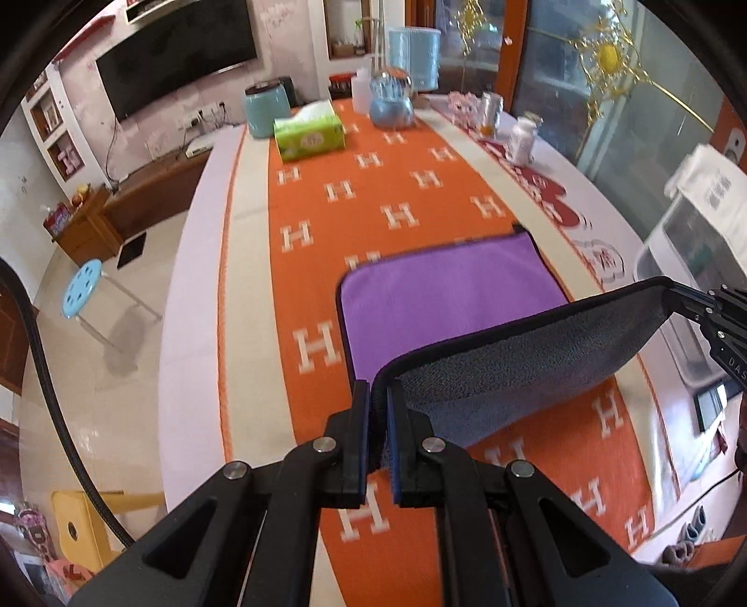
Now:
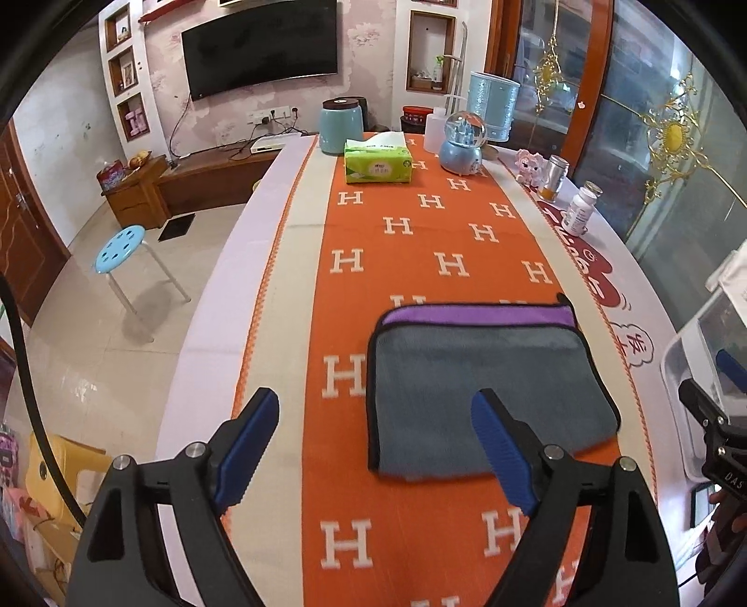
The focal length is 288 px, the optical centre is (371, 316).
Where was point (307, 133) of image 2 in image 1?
[238, 123]
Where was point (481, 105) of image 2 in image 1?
[403, 58]
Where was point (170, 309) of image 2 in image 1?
[145, 332]
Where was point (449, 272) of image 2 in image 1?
[398, 224]
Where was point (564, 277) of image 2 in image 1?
[516, 206]
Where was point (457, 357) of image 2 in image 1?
[422, 304]
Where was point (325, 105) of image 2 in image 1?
[247, 93]
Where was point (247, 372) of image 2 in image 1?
[224, 368]
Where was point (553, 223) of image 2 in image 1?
[497, 157]
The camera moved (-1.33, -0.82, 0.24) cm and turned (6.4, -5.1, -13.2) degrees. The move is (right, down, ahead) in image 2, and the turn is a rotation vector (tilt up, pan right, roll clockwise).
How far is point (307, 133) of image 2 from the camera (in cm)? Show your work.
Same point in image 1: (238, 123)
Lens distortion: too large to triangulate
Depth by eye ≈ 178.1 cm
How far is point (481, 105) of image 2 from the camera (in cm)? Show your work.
Same point in image 1: (403, 58)
Lens distortion: too large to triangulate
Depth by eye ≈ 55.4 cm
